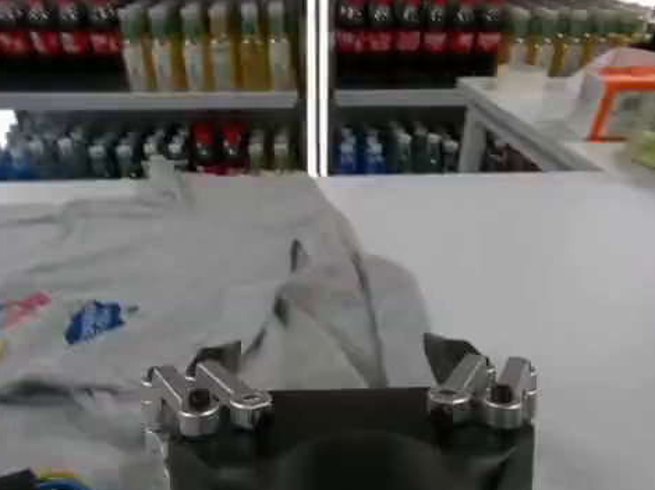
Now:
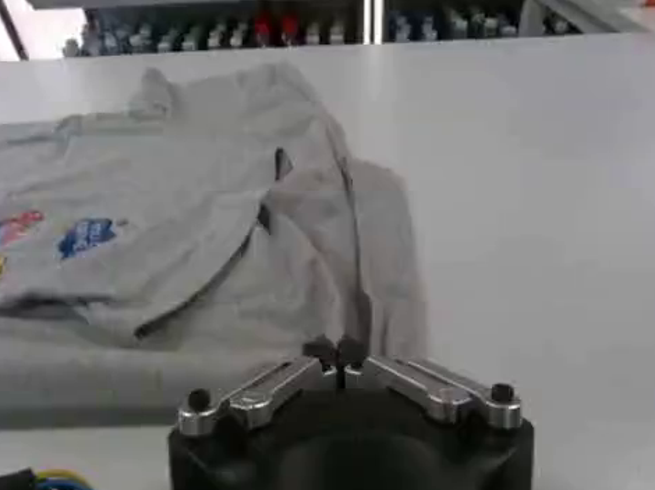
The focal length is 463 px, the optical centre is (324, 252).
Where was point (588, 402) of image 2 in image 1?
out of view
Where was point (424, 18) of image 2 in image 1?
[368, 131]
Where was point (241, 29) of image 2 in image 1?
[181, 136]
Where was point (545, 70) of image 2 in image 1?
[506, 215]
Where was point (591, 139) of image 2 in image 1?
[577, 319]
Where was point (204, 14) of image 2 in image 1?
[141, 119]
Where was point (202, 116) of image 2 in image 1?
[86, 278]
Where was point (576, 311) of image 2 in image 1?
out of view
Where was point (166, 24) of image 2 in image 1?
[101, 127]
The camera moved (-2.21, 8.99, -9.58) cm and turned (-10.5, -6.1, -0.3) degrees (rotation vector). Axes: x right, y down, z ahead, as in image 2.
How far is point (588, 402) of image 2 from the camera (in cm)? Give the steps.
In image 1: out of view, so can't triangulate
Depth ~ 22.4 cm
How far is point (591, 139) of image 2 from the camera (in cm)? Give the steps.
In image 1: (577, 319)
Lens distortion: small
Without the rotation = (577, 319) rotated by (10.5, 6.1, 0.3) degrees = (642, 237)
Shift in y = 237 - 139 = 98 px
Pixels from centre = 237 - 252 = -15 px
Depth = (focal length * move down - pixels from centre * move ahead) / shift = (463 * 8.99 - (-15) * (-9.58)) / 98 = (4162.37 - 143.7) / 98 = 4018.67 / 98 = 41.0 cm
